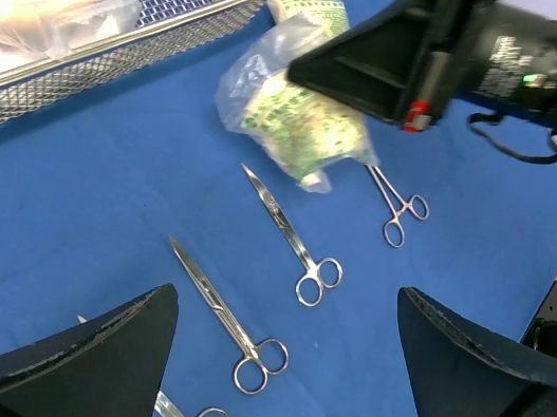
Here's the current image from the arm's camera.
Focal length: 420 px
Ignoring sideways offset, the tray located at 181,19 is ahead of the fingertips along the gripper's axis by 7.8 in.
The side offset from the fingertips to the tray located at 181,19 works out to 3.0 in left.
